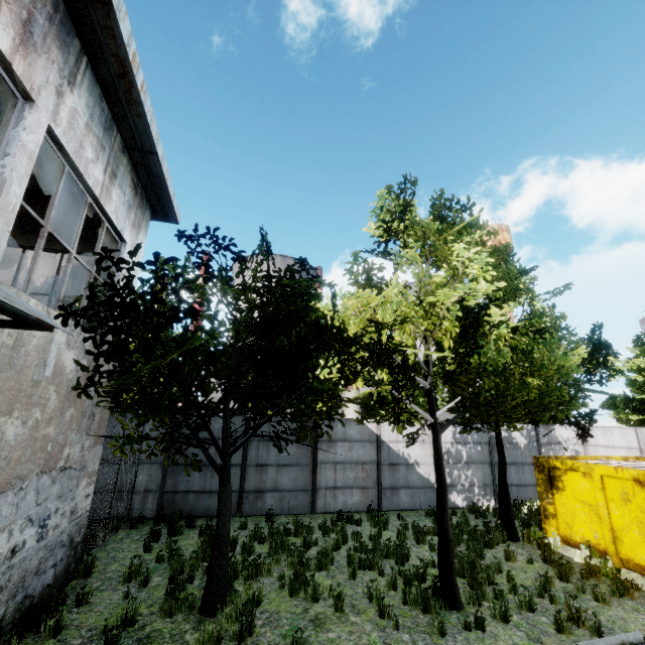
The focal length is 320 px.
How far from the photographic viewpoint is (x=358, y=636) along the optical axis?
5746 mm

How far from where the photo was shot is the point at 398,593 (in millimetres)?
7238

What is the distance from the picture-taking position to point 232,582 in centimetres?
721

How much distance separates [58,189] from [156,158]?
3157 mm

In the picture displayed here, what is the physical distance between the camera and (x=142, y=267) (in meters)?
4.12

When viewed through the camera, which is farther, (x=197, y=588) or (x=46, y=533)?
(x=197, y=588)

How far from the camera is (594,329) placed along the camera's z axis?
1831 cm

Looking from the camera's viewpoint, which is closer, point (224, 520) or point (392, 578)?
point (224, 520)

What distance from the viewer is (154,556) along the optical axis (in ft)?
28.6

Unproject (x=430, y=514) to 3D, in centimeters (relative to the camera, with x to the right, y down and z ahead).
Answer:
(441, 782, 1313)

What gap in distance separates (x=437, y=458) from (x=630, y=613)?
480 centimetres

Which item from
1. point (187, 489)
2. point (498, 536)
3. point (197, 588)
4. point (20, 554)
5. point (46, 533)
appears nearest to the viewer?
point (20, 554)

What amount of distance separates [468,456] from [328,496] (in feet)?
23.0

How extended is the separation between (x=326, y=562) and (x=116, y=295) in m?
8.11

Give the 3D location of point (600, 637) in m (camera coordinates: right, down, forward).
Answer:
(5.05, 5.73, 5.86)

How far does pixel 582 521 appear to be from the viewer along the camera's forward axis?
9.91 m

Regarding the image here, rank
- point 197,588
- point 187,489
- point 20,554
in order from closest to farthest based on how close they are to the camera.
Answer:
point 20,554, point 197,588, point 187,489

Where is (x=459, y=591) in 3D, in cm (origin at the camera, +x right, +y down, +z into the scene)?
(288, 566, 680)

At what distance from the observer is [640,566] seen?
8438 mm

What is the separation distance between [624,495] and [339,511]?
8.72 metres

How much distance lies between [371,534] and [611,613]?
18.9 feet

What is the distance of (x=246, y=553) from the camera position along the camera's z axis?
873cm

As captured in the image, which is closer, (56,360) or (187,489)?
(56,360)
